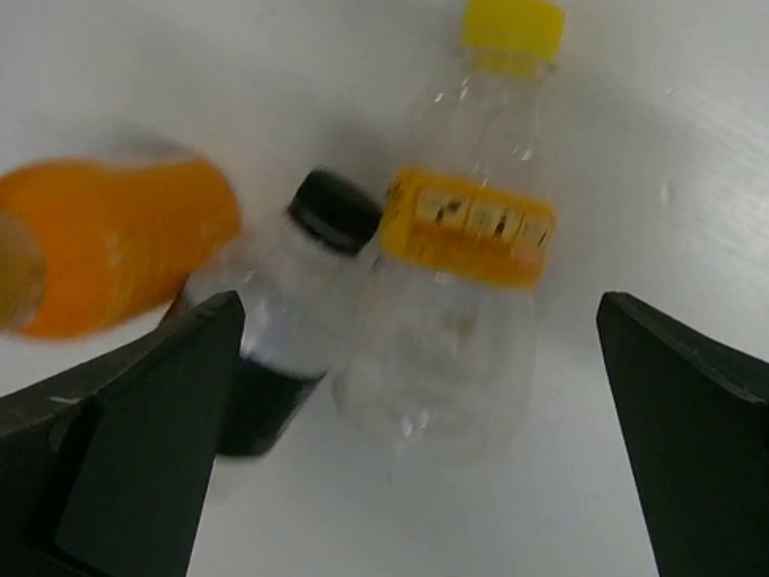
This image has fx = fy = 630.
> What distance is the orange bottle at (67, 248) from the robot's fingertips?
It measures 114 millimetres.
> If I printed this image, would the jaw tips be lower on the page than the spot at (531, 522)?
No.
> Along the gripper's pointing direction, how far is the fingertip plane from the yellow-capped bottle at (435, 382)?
The yellow-capped bottle at (435, 382): 10 millimetres.
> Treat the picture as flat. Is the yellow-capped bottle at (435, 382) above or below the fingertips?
In the picture, the yellow-capped bottle at (435, 382) is below the fingertips.
